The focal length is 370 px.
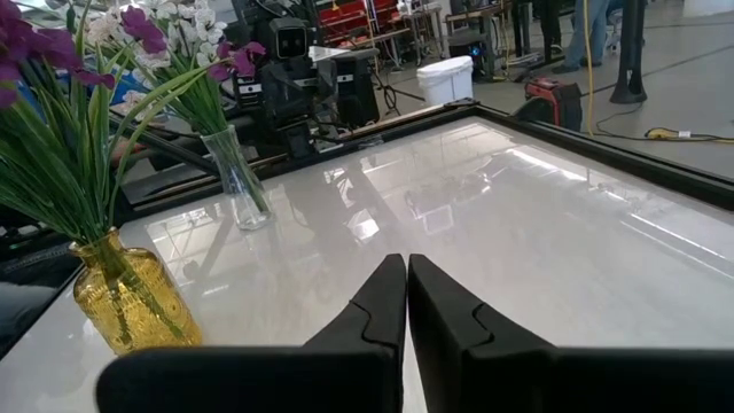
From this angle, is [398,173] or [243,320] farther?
[398,173]

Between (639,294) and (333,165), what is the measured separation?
1.814 feet

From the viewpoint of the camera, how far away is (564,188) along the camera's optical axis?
1.521 feet

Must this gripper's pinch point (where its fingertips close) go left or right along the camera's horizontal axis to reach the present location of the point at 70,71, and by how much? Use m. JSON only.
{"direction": "left", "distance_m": 0.201}

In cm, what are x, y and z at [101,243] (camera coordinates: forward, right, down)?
(28.0, -20.5, 2.7)

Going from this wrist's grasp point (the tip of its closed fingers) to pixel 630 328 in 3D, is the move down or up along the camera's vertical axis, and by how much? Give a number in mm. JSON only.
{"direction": "down", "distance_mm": 70}

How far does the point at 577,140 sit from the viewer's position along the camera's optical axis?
1.773ft

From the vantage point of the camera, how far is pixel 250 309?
0.397 metres

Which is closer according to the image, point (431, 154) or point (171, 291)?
point (171, 291)

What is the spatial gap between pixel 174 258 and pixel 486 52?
4400mm

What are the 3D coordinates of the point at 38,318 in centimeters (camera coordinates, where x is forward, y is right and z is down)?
(49.1, -44.5, 14.6)

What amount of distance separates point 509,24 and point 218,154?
4.572 m

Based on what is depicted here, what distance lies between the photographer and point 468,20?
163.69 inches

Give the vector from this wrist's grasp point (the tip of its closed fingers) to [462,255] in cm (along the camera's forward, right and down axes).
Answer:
(28.4, 8.6, 3.1)

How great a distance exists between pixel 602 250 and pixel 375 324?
361mm

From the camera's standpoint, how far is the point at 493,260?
1.229ft

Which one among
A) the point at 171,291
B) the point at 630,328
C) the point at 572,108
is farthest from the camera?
the point at 572,108

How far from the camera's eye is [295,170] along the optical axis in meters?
0.766

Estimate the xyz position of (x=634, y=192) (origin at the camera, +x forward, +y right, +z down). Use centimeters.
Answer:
(42.1, 30.1, -1.9)

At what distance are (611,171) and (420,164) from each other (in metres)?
0.282

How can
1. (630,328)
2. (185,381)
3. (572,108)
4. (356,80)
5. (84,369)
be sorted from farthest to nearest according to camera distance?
(572,108)
(356,80)
(84,369)
(630,328)
(185,381)

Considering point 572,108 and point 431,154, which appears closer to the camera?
point 431,154

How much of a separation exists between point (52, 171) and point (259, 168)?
52.6 cm

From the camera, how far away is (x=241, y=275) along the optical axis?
0.463 metres

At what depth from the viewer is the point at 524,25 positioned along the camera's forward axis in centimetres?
418.1

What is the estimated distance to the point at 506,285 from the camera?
1.118 ft

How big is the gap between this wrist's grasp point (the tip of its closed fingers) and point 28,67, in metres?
0.263
